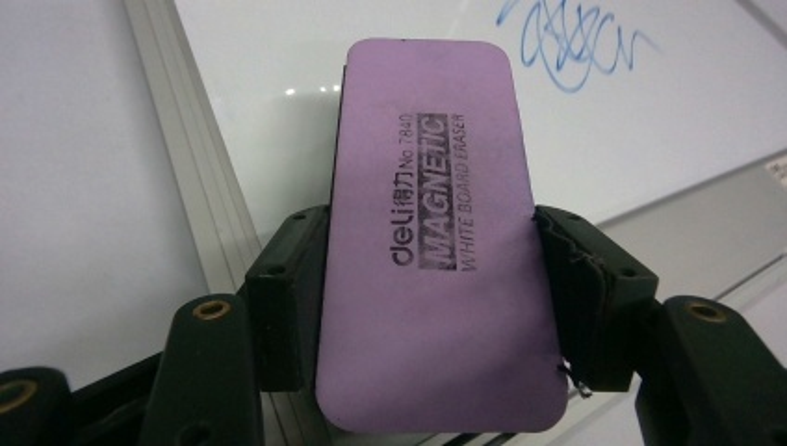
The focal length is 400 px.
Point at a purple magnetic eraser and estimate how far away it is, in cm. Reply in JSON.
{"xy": [440, 357], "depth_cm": 8.0}
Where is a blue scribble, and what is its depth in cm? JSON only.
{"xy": [578, 41], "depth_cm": 23.1}
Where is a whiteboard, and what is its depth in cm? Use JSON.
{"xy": [643, 125], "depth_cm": 21.1}
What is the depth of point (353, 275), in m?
0.09
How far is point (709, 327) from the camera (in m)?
0.06
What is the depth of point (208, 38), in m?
0.16
